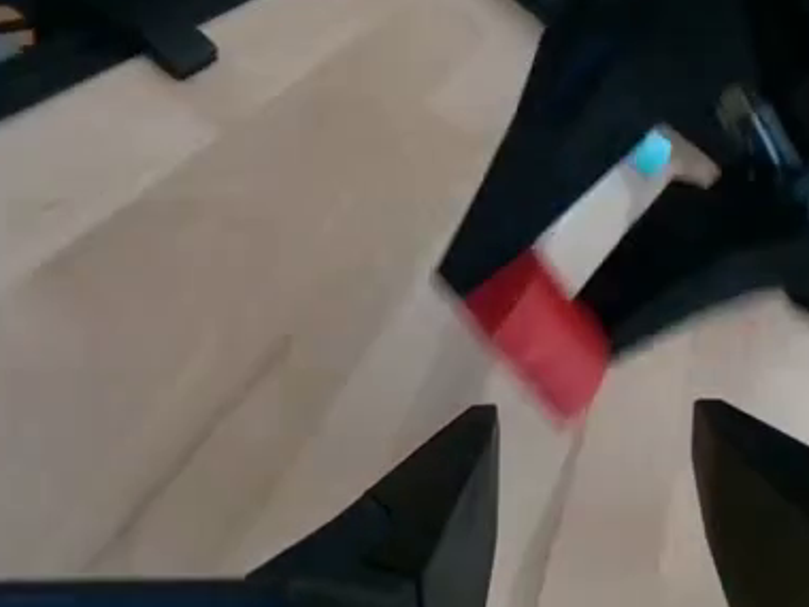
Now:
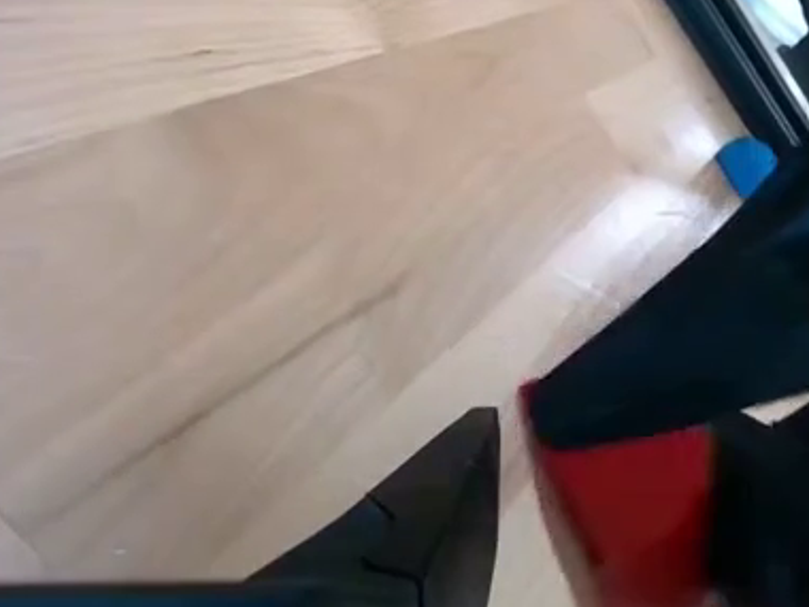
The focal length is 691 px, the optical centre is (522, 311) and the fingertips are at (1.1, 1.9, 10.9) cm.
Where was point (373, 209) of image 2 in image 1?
[253, 277]
